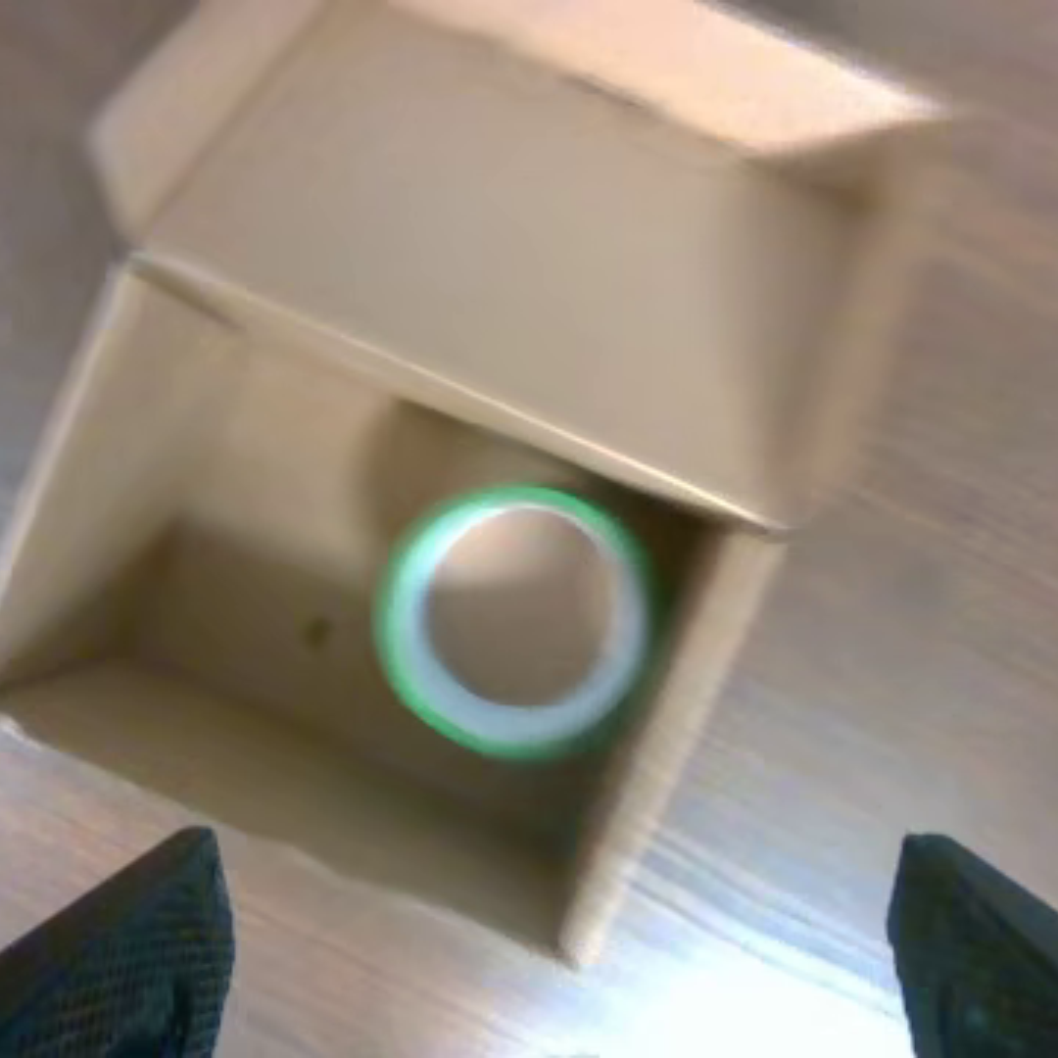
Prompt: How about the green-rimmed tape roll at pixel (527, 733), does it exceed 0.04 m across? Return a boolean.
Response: true

